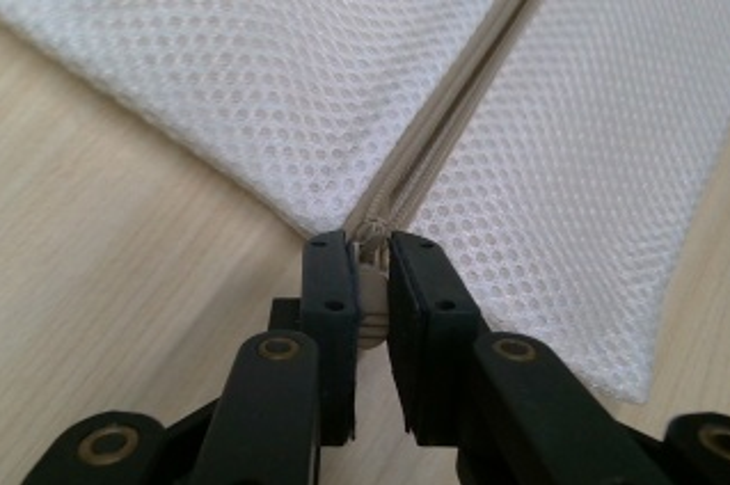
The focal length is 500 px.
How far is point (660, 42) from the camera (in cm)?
17.1
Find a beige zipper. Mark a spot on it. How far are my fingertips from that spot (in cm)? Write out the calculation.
Where the fingertips would meet: pixel (378, 283), depth ≈ 11.2 cm
Beige zipper: pixel (385, 209), depth ≈ 11.7 cm
Ahead = object depth − fingertip depth = 11.7 − 11.2 = 0.5 cm
Right of the fingertips ≈ 0.2 cm
Down from the fingertips ≈ -1.7 cm
Distance = √(ahead² + right² + down²) = √(0.5² + 0.2² + (-1.7)²) = 1.8 cm
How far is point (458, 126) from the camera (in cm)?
14.0
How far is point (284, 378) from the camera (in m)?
0.068
